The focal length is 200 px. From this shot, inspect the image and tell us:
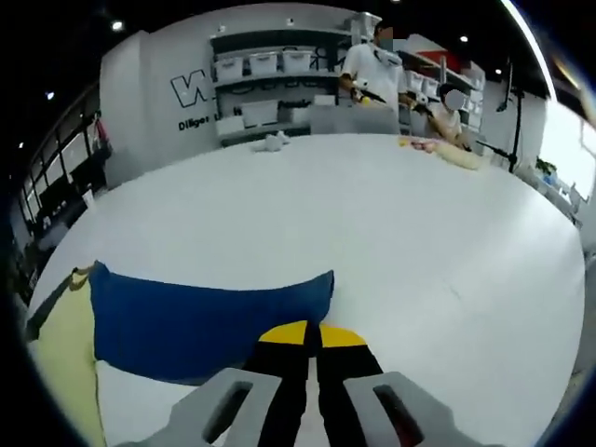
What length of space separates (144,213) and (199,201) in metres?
0.182

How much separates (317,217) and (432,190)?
0.301 meters

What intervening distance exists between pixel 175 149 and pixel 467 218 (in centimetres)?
285.2

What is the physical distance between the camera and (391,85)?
890mm

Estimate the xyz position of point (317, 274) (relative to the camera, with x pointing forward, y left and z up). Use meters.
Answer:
(0.225, -0.009, -0.048)

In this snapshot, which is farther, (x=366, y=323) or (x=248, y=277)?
(x=248, y=277)

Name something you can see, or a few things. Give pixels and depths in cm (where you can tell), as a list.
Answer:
- yellowish cloth (447, 149): 74.3 cm
- blue sleeve (196, 322)

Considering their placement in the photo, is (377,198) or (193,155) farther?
(193,155)

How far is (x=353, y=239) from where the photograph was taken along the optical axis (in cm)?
27.1

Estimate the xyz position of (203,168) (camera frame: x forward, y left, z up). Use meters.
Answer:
(0.614, 0.384, 0.235)

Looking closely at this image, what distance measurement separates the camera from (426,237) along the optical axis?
0.267 m

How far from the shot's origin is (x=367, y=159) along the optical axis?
568 mm

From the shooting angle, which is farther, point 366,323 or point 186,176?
point 186,176

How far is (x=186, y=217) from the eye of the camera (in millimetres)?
343

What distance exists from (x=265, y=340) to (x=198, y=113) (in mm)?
2714

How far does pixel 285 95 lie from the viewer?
207.5 cm

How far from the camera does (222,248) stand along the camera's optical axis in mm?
267

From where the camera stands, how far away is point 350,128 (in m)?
0.998
